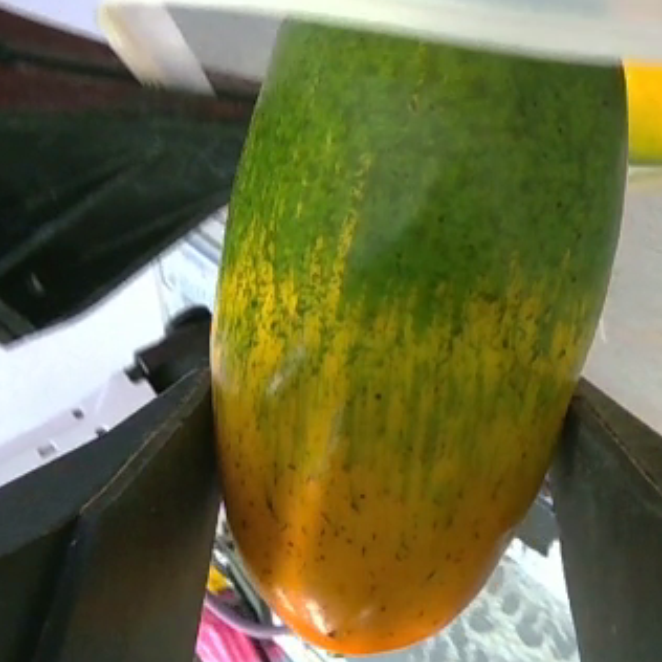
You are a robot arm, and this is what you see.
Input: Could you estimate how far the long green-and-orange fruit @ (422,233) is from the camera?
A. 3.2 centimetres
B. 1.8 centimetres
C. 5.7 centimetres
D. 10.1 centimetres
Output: D. 10.1 centimetres
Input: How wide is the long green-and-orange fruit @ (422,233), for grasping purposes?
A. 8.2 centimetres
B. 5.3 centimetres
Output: B. 5.3 centimetres
